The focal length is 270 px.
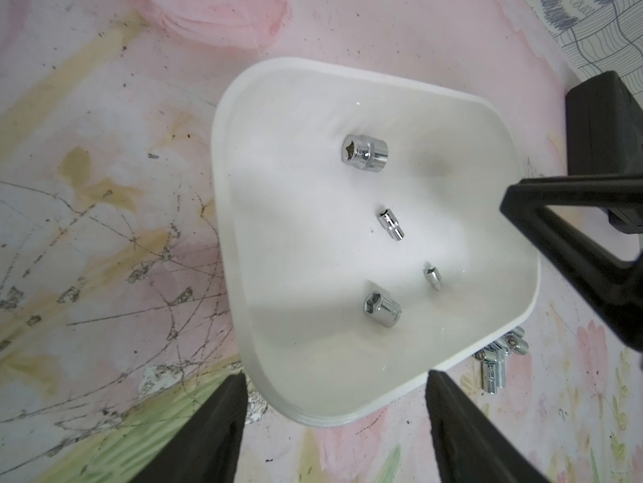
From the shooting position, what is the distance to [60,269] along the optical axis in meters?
0.140

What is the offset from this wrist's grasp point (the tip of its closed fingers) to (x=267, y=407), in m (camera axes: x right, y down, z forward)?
(-0.039, 0.048, 0.078)

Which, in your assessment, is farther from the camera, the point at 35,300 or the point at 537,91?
the point at 537,91

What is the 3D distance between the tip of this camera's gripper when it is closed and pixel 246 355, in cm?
4.0

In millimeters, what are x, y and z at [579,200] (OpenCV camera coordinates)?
(125, -18, 123)

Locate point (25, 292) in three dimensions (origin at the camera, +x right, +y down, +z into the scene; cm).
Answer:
(-13.7, 2.2, 13.4)

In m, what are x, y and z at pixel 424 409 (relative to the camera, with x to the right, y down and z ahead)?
(0.088, 0.133, 0.226)

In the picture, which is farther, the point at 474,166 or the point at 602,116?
the point at 602,116

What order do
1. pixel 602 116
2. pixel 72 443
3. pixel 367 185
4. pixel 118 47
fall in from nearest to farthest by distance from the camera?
pixel 72 443
pixel 118 47
pixel 367 185
pixel 602 116

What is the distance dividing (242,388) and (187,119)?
15.1cm

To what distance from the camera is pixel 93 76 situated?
6.08 inches

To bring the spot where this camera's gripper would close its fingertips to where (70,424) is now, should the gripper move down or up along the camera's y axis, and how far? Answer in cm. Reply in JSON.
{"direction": "down", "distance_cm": 3.2}

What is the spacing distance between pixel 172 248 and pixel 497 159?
25.5 centimetres

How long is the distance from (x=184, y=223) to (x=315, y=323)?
0.334 feet

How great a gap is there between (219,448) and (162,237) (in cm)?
11.6

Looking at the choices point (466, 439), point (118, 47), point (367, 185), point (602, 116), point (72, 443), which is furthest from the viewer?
point (602, 116)

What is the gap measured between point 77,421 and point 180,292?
0.222 ft

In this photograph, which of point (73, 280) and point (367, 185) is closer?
point (73, 280)

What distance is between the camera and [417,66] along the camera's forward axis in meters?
0.272

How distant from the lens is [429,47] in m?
0.285

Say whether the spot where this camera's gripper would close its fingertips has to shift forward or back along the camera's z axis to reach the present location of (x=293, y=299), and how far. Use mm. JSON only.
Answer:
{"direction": "forward", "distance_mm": 88}

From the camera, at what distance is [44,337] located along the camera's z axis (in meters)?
0.135

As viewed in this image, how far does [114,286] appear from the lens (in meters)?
0.148

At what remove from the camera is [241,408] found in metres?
0.094

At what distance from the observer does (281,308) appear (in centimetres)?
18.0

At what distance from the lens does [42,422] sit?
0.132 metres

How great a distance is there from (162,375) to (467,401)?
151 millimetres
